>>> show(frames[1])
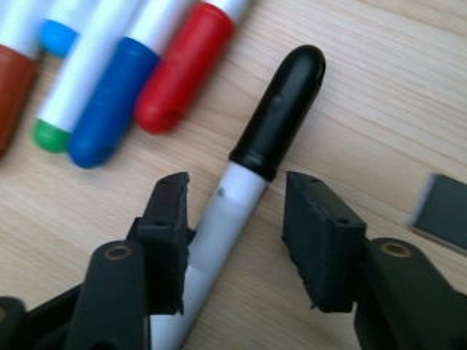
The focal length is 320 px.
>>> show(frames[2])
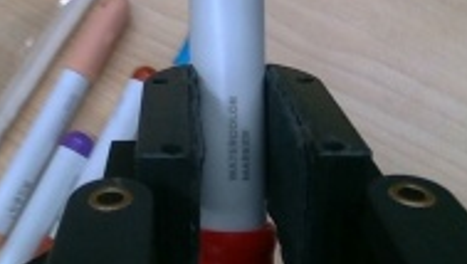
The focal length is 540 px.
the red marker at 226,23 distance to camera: 114 mm.
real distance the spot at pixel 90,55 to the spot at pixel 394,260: 213 mm.
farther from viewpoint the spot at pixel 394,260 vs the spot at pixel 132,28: The spot at pixel 132,28.
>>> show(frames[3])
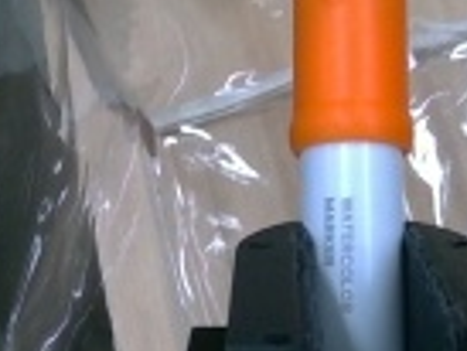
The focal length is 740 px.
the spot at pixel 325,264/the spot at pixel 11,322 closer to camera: The spot at pixel 325,264.
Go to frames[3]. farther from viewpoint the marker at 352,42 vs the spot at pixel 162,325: The spot at pixel 162,325.
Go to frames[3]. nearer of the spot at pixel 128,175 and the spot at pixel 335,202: The spot at pixel 335,202.
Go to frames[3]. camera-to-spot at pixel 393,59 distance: 130 mm.
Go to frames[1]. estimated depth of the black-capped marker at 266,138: 105 mm.
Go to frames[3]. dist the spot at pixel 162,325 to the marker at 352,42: 195 mm.
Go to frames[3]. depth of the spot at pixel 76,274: 324 mm.
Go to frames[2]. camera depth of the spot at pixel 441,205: 73 mm.
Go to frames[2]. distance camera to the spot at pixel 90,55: 253 mm.
